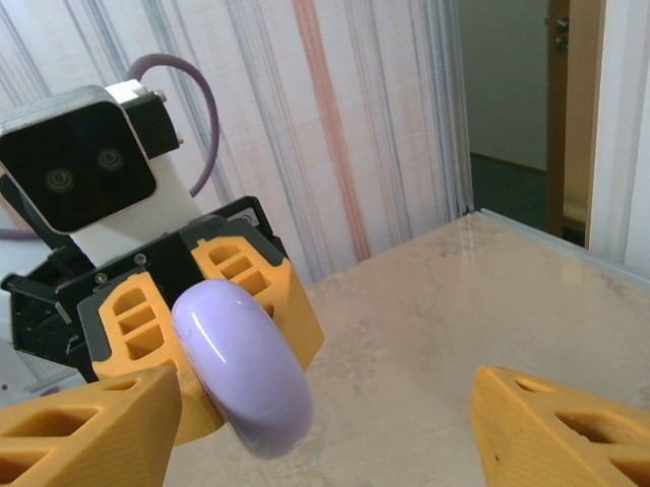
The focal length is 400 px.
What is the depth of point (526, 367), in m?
0.47
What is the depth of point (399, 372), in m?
0.52
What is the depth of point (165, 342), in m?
0.12
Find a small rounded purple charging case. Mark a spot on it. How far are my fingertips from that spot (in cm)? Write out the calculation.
Where the fingertips would meet: pixel (330, 393), depth ≈ 9.4 cm
Small rounded purple charging case: pixel (247, 367), depth ≈ 8.8 cm
Ahead = object depth - fingertip depth = 8.8 - 9.4 = -0.6 cm
Right of the fingertips ≈ -1.9 cm
Down from the fingertips ≈ -0.8 cm
Total distance = sqrt(ahead^2 + right^2 + down^2) = sqrt((-0.6)^2 + (-1.9)^2 + (-0.8)^2) = 2.1 cm
